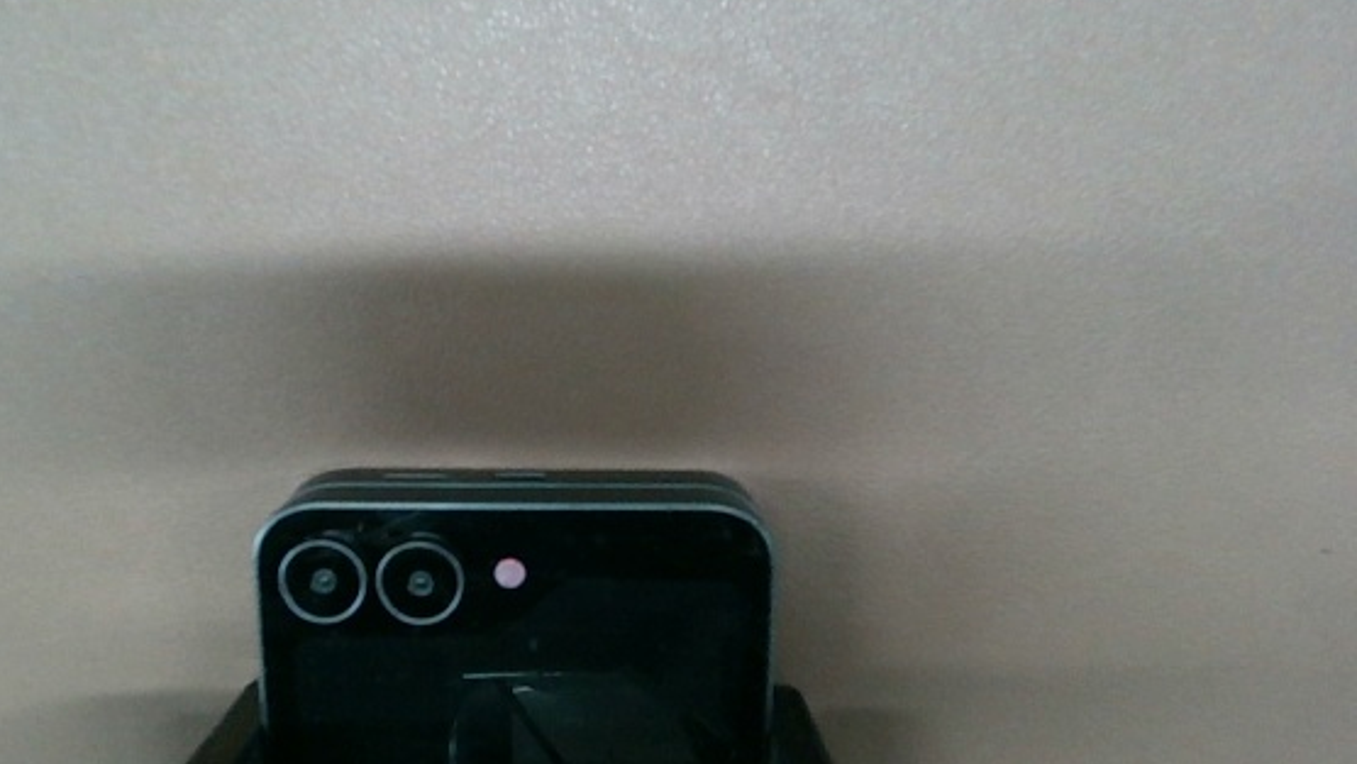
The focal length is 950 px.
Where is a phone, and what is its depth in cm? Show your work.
Location: (518, 660)
Opposite edges: (264, 704), (767, 704)
Apparent size = 767 - 264 = 503 px
Physical size: about 7.0 cm
Depth = focal length * physical size / apparent size = 950 * 7.0 / 503 = 13.2 cm
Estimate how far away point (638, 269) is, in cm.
13.4
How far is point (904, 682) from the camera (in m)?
0.145
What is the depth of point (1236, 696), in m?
0.144
